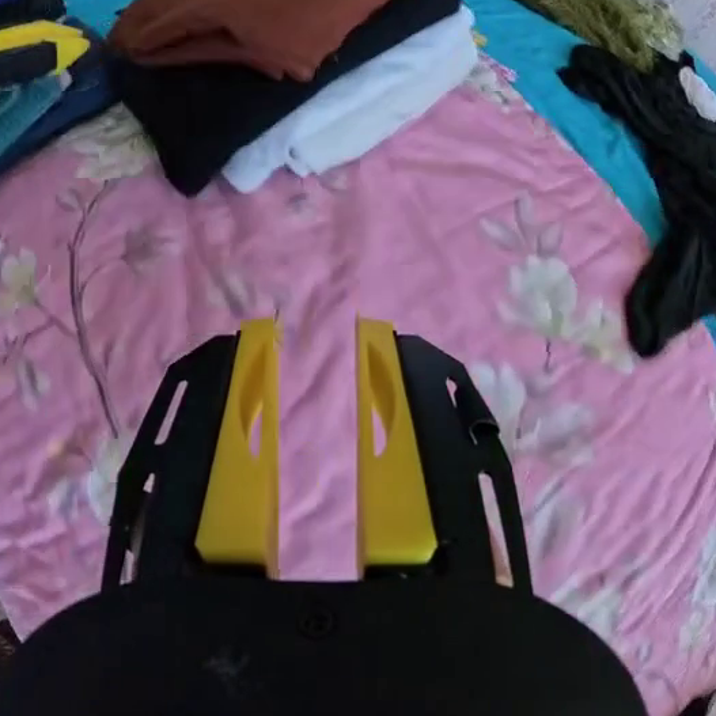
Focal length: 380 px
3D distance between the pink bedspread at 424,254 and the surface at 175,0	42.5 centimeters
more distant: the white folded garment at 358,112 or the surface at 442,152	The surface at 442,152
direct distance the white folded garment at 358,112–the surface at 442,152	13.7 centimeters
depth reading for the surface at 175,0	27.8 centimeters
